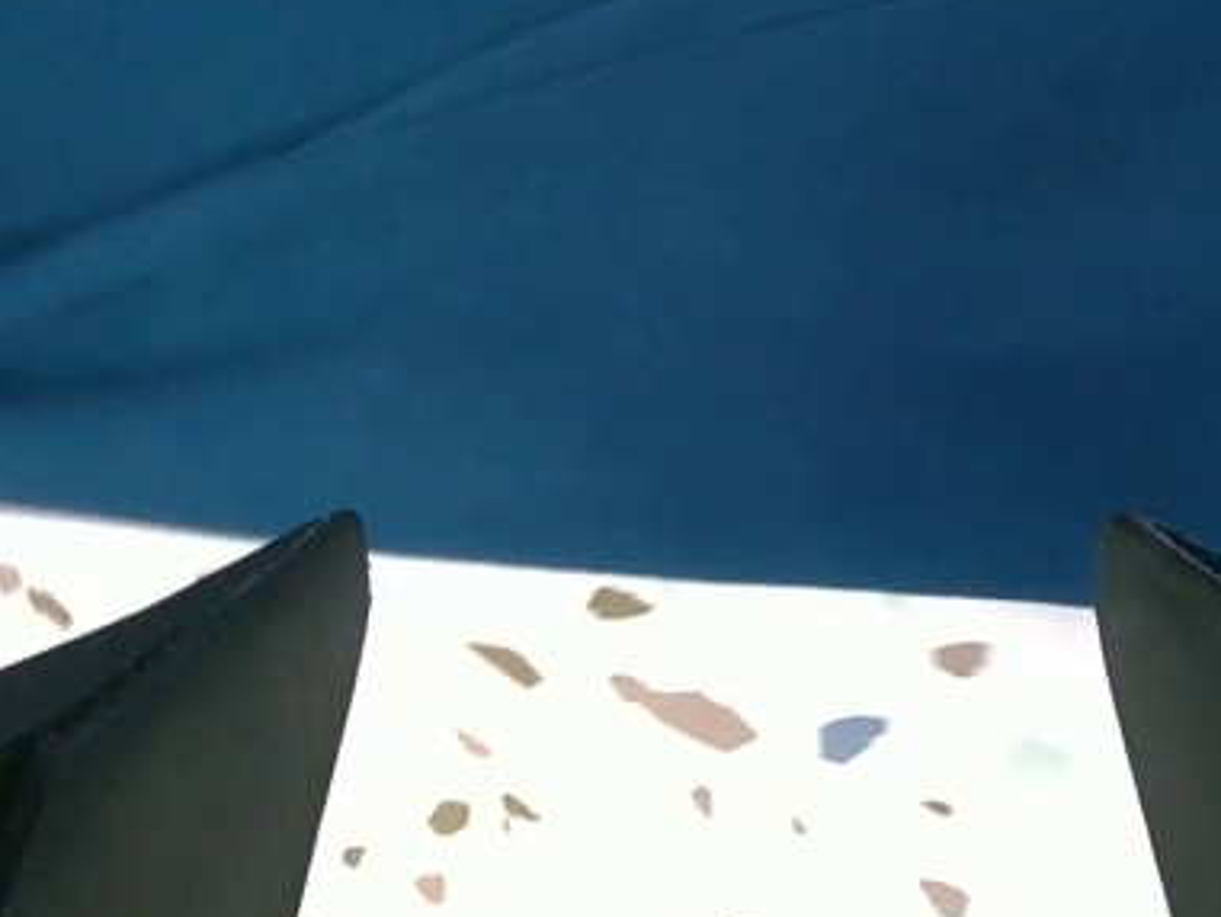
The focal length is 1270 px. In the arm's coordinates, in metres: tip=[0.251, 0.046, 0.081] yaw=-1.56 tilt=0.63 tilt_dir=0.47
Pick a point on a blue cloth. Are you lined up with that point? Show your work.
Blue cloth: at (866, 94)
Spot straight below the gripper: (857, 371)
Gap right in the picture ≈ 0.000 m
Gap up in the picture ≈ 0.045 m
Picture right, in the arm's axes = (cos(yaw), sin(yaw)) = (cos(-1.56), sin(-1.56)) = (0.011, -1.000)
Picture up, in the arm's axes = (-sin(yaw), cos(yaw)) = (1.000, 0.011)
Move = gap right × picture right + gap up × picture up = 0.000 × (0.011, -1.000) + 0.045 × (1.000, 0.011) = (0.045, 0.000) m
New position = tip + move = (0.251, 0.046) + (0.045, 0.000) = (0.296, 0.046) m
Length of the move = √(0.045² + 0.000²) = 0.045 m
Lined up (within 0.02 m)? 0.045 ≥ 0.02, so no
